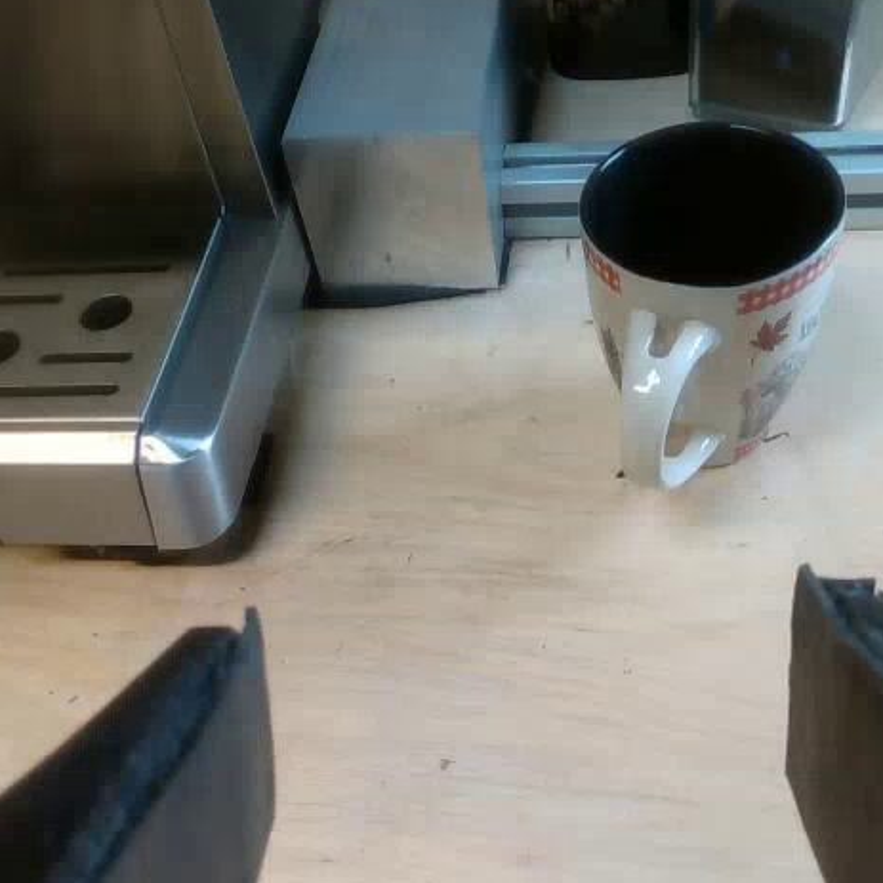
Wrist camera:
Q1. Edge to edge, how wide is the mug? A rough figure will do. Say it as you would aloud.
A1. Seven centimetres.

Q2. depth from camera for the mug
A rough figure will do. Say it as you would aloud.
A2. Thirty-four centimetres.

